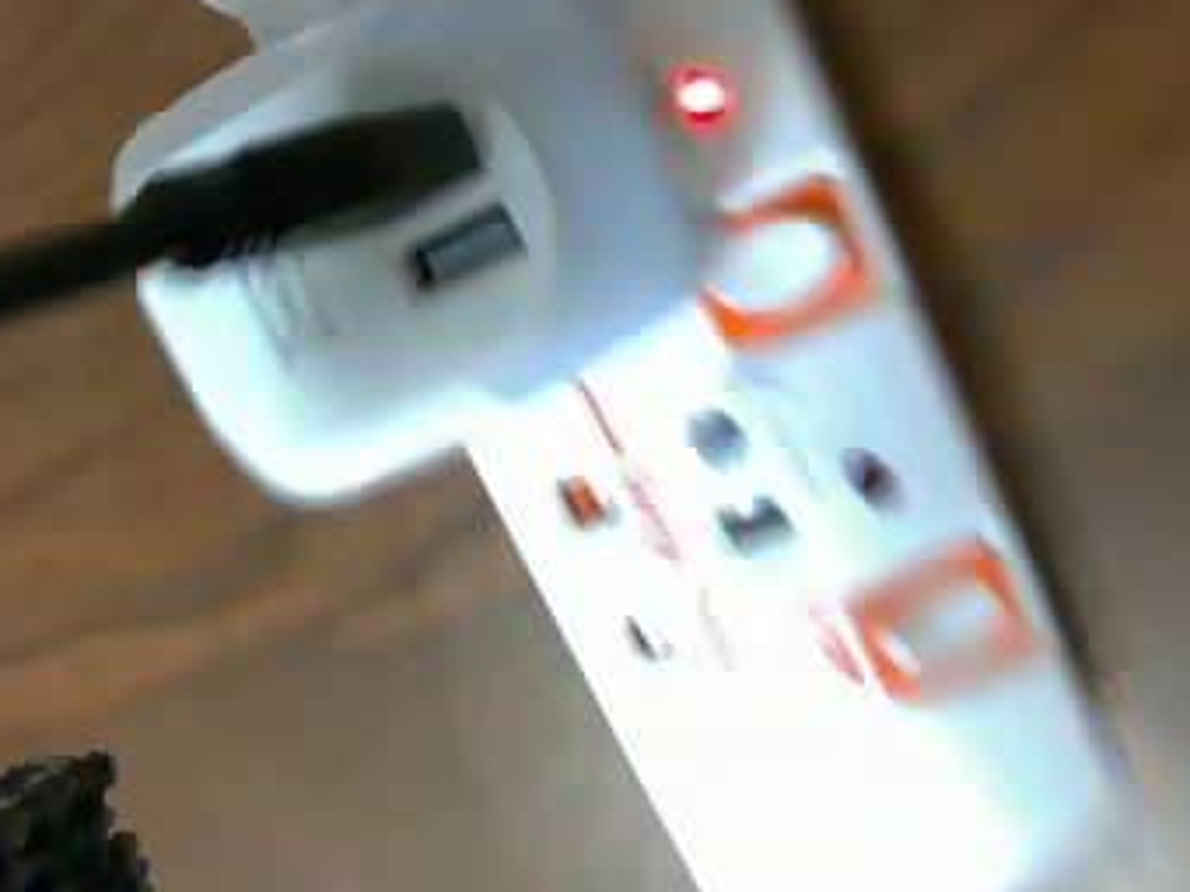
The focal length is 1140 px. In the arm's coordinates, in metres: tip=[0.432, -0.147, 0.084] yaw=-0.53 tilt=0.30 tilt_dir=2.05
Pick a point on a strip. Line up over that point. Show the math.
Strip: at (712, 376)
Where the gripper would land: (749, 537)
Offset right in the picture ≈ -0.006 m
Offset up in the picture ≈ 0.022 m
Picture right, in the arm's axes = (cos(yaw), sin(yaw)) = (cos(-0.53), sin(-0.53)) = (0.863, -0.506)
Picture up, in the arm's axes = (-sin(yaw), cos(yaw)) = (0.506, 0.863)
Move = offset right × picture right + offset up × picture up = -0.006 × (0.863, -0.506) + 0.022 × (0.506, 0.863) = (0.006, 0.022) m
Target = tip + move = (0.432, -0.147) + (0.006, 0.022) = (0.438, -0.125) m
Length of the move = √(0.006² + 0.022²) = 0.023 m
Lined up already (within 0.02 m)? 0.023 ≥ 0.02, so no
